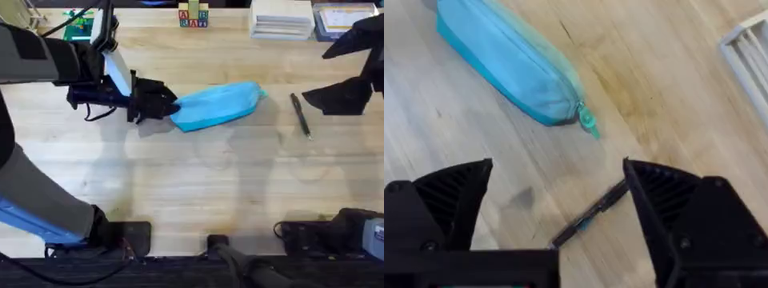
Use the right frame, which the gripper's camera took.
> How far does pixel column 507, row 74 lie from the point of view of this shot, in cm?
34.5 cm
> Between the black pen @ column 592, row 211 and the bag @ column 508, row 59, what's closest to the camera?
The bag
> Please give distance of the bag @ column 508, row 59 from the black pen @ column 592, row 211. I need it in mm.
215 mm
